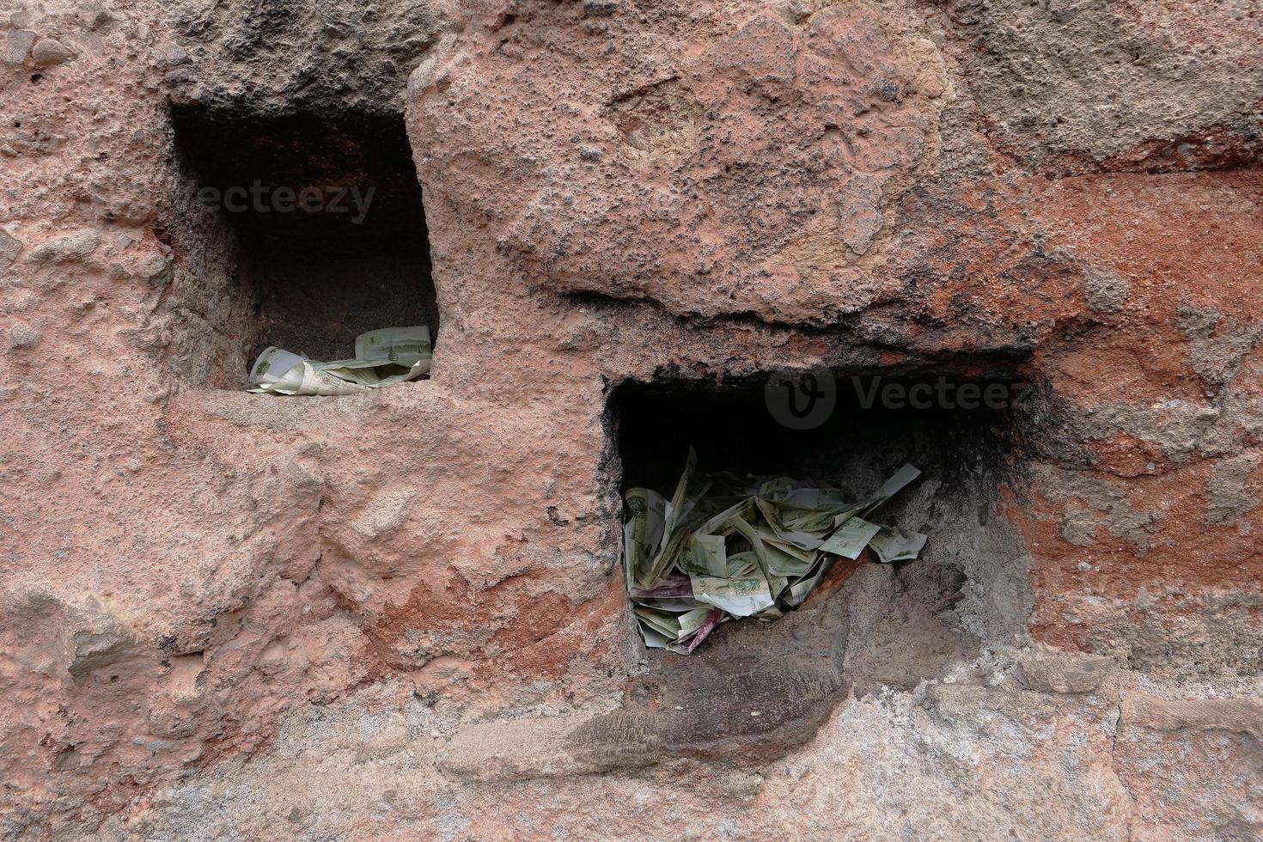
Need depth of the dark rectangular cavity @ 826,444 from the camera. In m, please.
1.021 m.

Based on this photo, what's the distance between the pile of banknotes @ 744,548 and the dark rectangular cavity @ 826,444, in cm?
15.6 cm.

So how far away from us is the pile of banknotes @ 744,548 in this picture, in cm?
94.4 cm.

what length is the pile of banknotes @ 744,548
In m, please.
0.287 m.

